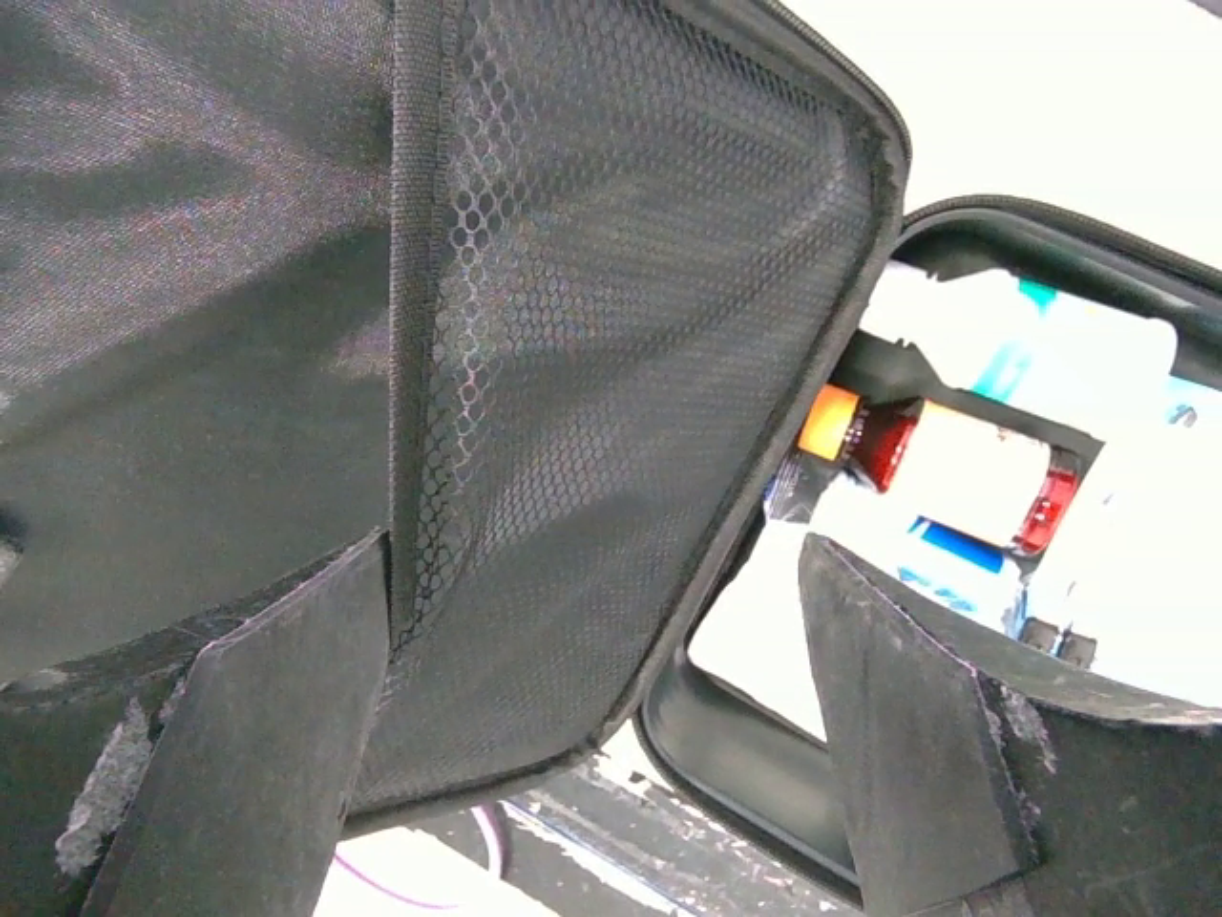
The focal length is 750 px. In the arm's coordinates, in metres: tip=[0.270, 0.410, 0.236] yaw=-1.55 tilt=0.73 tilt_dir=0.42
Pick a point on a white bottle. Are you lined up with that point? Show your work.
White bottle: at (1062, 358)
Where the gripper would land if it went straight down: (707, 455)
Error right in the picture ≈ 0.109 m
Error up in the picture ≈ 0.027 m
Picture right, in the arm's axes = (cos(yaw), sin(yaw)) = (cos(-1.55), sin(-1.55)) = (0.021, -1.000)
Picture up, in the arm's axes = (-sin(yaw), cos(yaw)) = (1.000, 0.021)
Move = error right × picture right + error up × picture up = 0.109 × (0.021, -1.000) + 0.027 × (1.000, 0.021) = (0.029, -0.108) m
Target = tip + move = (0.270, 0.410) + (0.029, -0.108) = (0.299, 0.302) m
Length of the move = √(0.029² + (-0.108)²) = 0.112 m
Lined up (within 0.02 m)? 0.112 ≥ 0.02, so no
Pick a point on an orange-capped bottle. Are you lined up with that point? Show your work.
Orange-capped bottle: at (965, 472)
Where the gripper would land if it went straight down: (707, 455)
Error right in the picture ≈ 0.082 m
Error up in the picture ≈ -0.019 m
Picture right, in the arm's axes = (cos(yaw), sin(yaw)) = (cos(-1.55), sin(-1.55)) = (0.021, -1.000)
Picture up, in the arm's axes = (-sin(yaw), cos(yaw)) = (1.000, 0.021)
Move = error right × picture right + error up × picture up = 0.082 × (0.021, -1.000) + (-0.019) × (1.000, 0.021) = (-0.017, -0.082) m
Target = tip + move = (0.270, 0.410) + (-0.017, -0.082) = (0.253, 0.328) m
Length of the move = √((-0.017)² + (-0.082)²) = 0.084 m
Lined up (within 0.02 m)? 0.084 ≥ 0.02, so no
